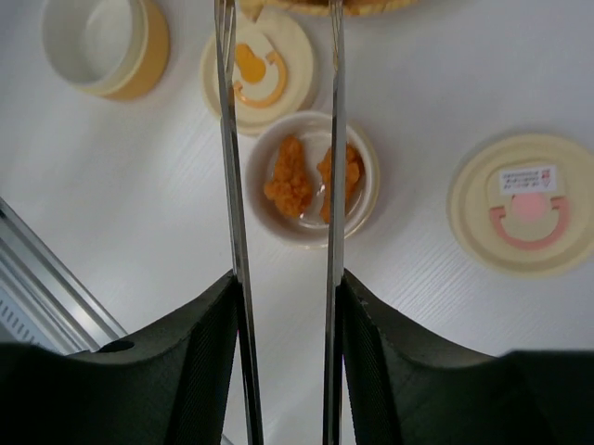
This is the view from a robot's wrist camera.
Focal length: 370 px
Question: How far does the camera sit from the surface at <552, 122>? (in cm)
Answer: ~29.1 centimetres.

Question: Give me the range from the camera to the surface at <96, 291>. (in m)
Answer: ~0.430 metres.

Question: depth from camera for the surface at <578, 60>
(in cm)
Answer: ~28.3 centimetres.

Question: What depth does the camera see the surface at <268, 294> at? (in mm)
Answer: ~371 millimetres.

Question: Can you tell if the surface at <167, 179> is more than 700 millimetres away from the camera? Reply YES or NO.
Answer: NO.

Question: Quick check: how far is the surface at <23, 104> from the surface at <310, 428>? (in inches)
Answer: ~19.6 inches.

